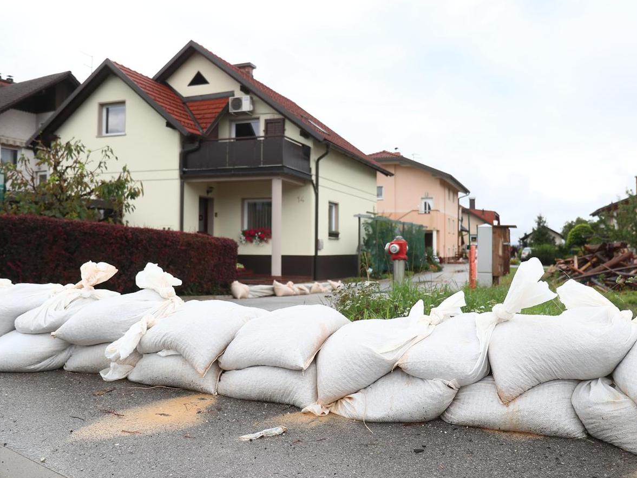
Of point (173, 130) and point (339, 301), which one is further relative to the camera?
point (173, 130)

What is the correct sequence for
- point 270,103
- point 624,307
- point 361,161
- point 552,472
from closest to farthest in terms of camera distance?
point 552,472
point 624,307
point 270,103
point 361,161

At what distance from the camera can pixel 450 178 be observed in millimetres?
33372

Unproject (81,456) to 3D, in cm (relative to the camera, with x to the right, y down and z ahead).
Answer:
(-107, 98, 266)

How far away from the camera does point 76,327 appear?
13.3 feet

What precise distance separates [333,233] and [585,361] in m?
15.3

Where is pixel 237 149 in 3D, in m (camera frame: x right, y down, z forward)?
(-2.17, -2.42, 15.63)

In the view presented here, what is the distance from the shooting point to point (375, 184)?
73.3 feet

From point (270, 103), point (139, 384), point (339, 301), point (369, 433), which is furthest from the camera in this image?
point (270, 103)

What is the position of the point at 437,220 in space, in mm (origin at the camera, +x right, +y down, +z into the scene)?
(6592, -1027, 32271)

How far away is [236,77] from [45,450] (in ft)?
49.2

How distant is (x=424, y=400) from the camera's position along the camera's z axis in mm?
2977

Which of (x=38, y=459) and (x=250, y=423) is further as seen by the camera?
(x=250, y=423)

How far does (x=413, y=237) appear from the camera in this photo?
18.5m

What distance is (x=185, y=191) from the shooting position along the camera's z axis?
648 inches

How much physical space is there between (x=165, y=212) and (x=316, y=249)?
4.41 meters

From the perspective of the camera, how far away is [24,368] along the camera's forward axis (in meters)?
4.21

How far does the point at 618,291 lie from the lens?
10031 millimetres

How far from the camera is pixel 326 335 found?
11.3 feet

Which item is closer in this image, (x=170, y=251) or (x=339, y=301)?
(x=339, y=301)

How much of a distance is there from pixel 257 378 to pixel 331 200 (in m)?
14.6

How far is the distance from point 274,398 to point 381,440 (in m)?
0.80

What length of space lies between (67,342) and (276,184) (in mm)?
11247
